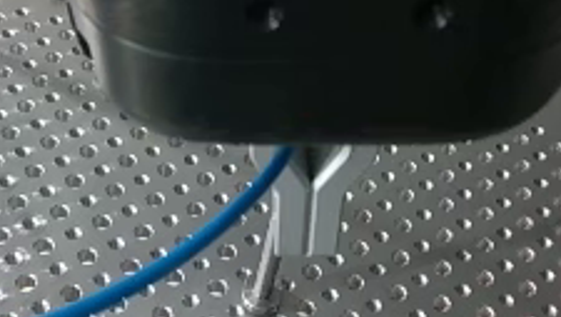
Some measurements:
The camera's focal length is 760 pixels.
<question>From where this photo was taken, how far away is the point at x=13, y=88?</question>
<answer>It's roughly 0.397 metres from the lens.</answer>
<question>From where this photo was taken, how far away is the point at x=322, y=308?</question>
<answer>It's roughly 0.334 metres from the lens.</answer>
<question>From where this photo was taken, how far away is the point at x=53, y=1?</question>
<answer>It's roughly 0.446 metres from the lens.</answer>
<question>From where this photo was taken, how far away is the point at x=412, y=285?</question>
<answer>It's roughly 0.350 metres from the lens.</answer>
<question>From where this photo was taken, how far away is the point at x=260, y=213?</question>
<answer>It's roughly 0.365 metres from the lens.</answer>
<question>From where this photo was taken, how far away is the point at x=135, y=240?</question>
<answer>It's roughly 0.342 metres from the lens.</answer>
